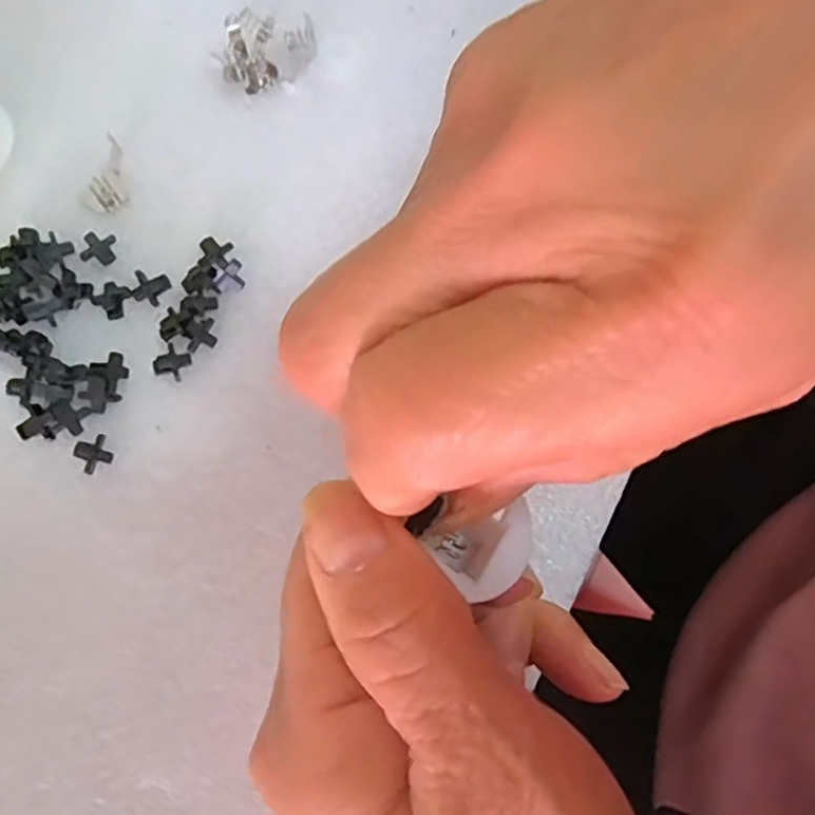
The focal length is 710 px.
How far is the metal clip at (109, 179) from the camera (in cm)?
21.0
